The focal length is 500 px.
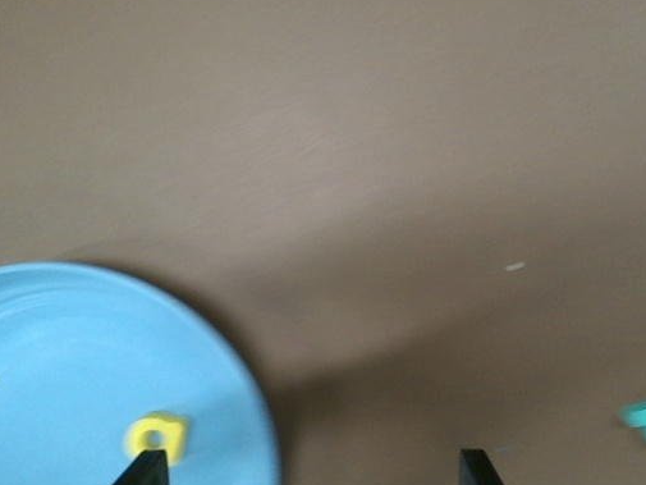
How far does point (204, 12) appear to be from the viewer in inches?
9.32

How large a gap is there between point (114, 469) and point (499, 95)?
0.261 metres

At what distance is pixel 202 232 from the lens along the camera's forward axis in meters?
0.242

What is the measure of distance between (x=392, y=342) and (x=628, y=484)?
14.8cm

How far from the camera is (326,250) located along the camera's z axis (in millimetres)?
241

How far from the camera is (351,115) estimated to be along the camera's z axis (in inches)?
9.35

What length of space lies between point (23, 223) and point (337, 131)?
6.19 inches

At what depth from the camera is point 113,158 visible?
0.794ft

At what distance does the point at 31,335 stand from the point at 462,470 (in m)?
0.207

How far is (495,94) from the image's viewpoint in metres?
0.235

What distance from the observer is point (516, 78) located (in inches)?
9.20

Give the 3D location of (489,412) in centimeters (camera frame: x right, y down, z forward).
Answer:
(8.5, 8.7, 24.4)

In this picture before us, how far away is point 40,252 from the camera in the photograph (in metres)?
0.246

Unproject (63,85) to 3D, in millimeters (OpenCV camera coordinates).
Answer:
(-121, -73, 241)

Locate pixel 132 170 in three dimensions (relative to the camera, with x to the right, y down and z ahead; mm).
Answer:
(-90, -34, 242)

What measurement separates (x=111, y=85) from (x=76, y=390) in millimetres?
147

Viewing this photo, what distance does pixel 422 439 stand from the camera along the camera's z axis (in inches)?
9.68

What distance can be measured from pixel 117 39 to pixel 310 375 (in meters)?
0.183
